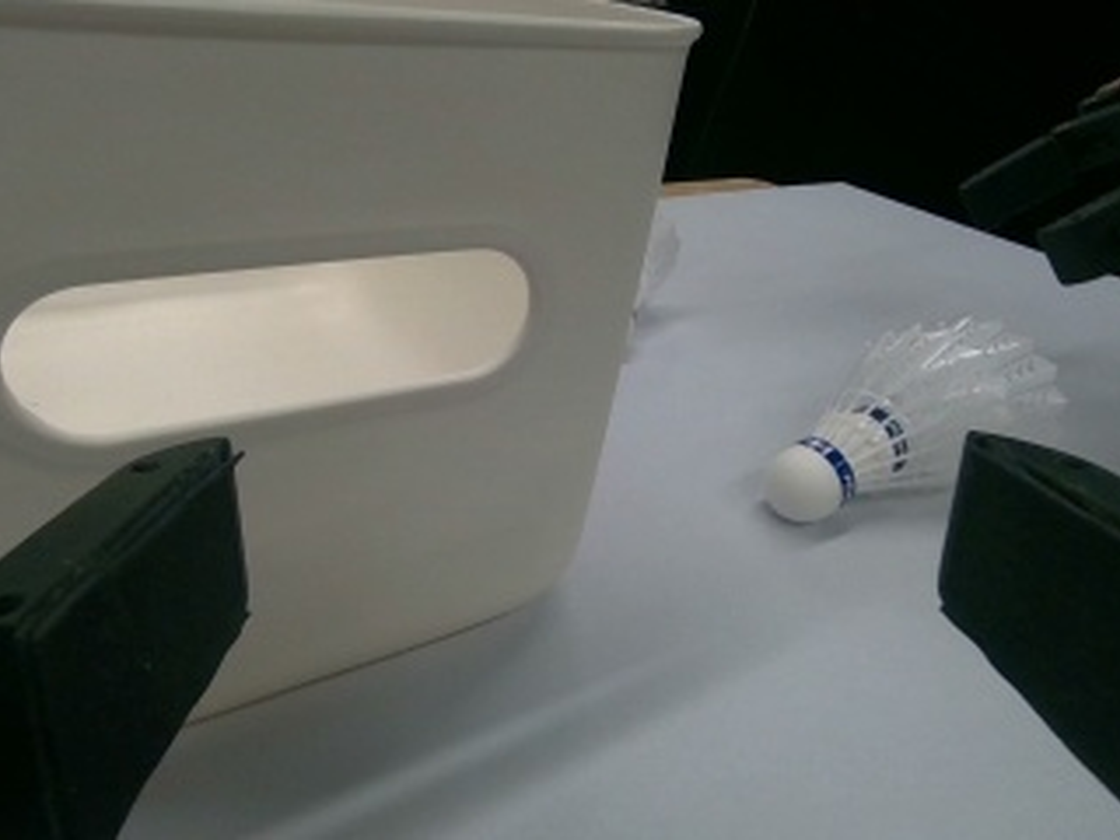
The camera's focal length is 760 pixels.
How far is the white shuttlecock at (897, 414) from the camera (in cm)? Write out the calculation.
Physical size ≈ 5.5 cm
Endpoints: (862, 358), (943, 485)
Size in the image = sqrt((943 - 862)^2 + (485 - 358)^2) = 151 px
Distance from the camera = focal length * physical size / size in the image = 760 * 5.5 / 151 = 27.7 cm
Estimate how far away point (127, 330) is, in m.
0.316
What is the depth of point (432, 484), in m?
0.160
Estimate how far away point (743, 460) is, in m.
0.291
